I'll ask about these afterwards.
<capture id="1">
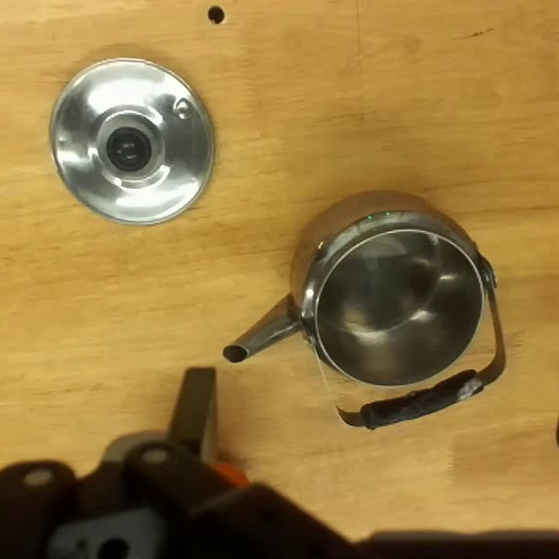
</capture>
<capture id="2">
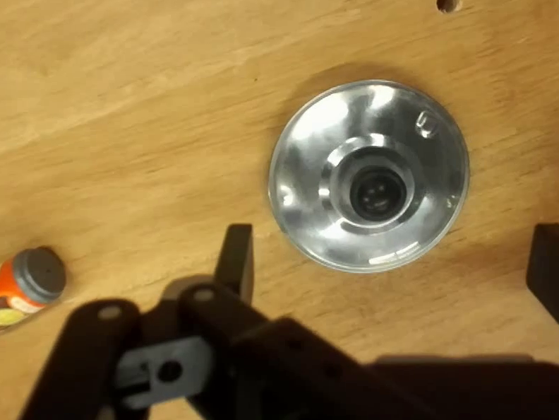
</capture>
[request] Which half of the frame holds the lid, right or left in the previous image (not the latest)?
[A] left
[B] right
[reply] A
